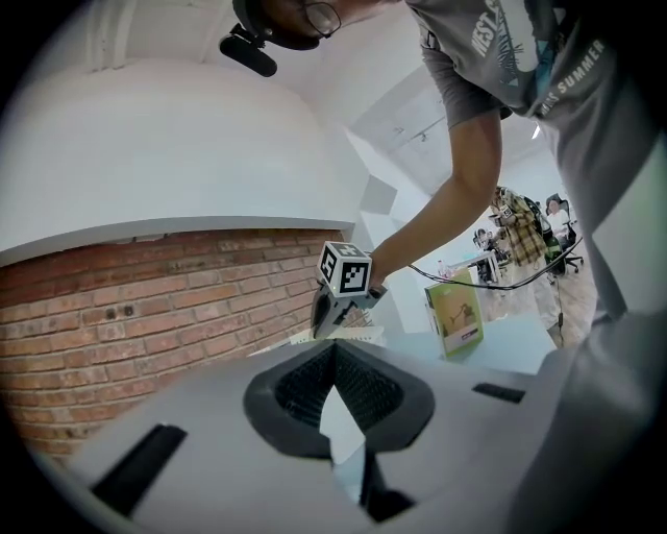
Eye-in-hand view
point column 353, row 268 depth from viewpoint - 24.3 centimeters
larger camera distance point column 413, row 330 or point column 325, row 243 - point column 413, row 330
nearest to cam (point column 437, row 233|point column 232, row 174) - point column 437, row 233
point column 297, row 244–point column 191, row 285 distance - 47.1 centimeters
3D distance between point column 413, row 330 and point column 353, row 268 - 83.4 centimeters
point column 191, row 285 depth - 40.4 centimeters
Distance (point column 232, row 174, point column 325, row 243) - 50.0 centimeters
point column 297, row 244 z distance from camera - 74.2 centimeters
